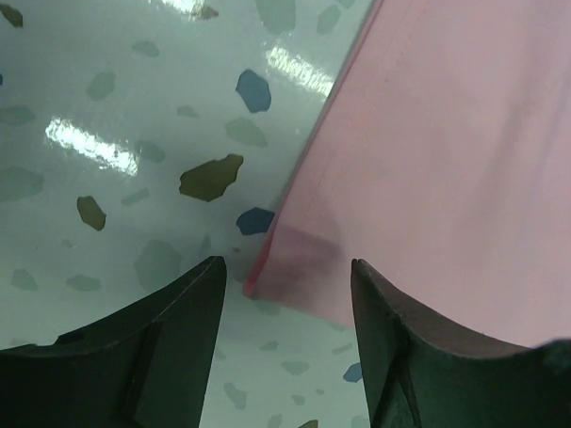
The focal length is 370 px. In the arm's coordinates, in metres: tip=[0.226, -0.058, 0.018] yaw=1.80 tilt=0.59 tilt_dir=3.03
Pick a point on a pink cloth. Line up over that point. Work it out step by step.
Pink cloth: at (450, 171)
Going straight down, the gripper lands at: (282, 254)
Gap right in the picture ~ 0.078 m
Gap up in the picture ~ 0.034 m
Picture right, in the arm's axes = (cos(yaw), sin(yaw)) = (cos(1.80), sin(1.80)) = (-0.227, 0.974)
Picture up, in the arm's axes = (-sin(yaw), cos(yaw)) = (-0.974, -0.227)
Move = gap right * picture right + gap up * picture up = 0.078 * (-0.227, 0.974) + 0.034 * (-0.974, -0.227) = (-0.051, 0.068) m
Goal = tip + move = (0.226, -0.058) + (-0.051, 0.068) = (0.175, 0.010) m
Distance to move = sqrt((-0.051)**2 + 0.068**2) = 0.085 m
Lined up to begin with (within 0.02 m)? 0.085 >= 0.02, so no
